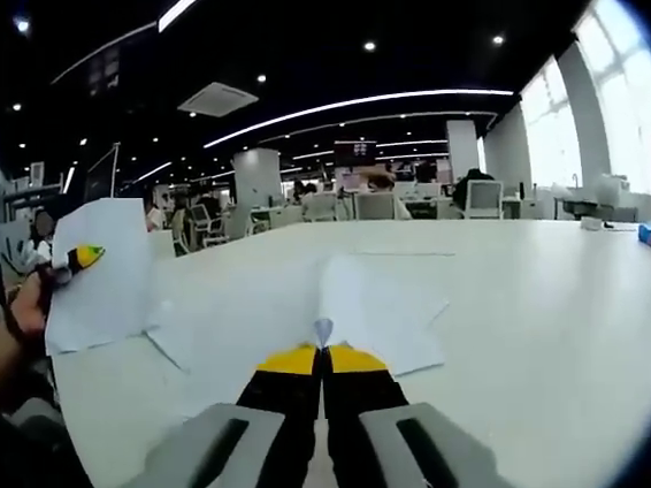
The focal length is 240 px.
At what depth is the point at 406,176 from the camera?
5.84 metres

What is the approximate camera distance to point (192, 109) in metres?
2.96

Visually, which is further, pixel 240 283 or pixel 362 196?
pixel 362 196

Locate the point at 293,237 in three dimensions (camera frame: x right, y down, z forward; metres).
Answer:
(-0.113, -0.022, 0.861)

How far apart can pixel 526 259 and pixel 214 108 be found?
414.9 centimetres

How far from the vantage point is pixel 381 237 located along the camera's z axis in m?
0.71

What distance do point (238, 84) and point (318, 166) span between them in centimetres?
299.4

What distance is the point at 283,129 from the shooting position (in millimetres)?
5292

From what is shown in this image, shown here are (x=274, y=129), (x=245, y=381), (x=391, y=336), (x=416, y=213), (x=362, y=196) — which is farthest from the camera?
(x=274, y=129)

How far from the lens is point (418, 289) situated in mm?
323

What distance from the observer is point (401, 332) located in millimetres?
227

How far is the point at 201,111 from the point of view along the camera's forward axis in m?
3.10

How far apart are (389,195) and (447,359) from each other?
235.2 cm

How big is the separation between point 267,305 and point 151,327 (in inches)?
6.69

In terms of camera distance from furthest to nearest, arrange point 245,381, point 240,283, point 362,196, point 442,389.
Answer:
1. point 362,196
2. point 240,283
3. point 245,381
4. point 442,389

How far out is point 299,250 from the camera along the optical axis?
0.65 meters

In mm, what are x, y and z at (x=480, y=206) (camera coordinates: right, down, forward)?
(1674, -396, 2217)

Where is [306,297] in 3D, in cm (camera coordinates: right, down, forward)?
(-2.7, 7.6, 33.9)

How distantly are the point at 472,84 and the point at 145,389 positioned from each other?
5.25 metres

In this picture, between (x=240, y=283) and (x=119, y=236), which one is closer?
(x=119, y=236)

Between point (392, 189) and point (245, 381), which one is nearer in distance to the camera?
point (245, 381)

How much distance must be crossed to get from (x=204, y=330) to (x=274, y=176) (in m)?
5.83

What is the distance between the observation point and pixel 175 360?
187 mm
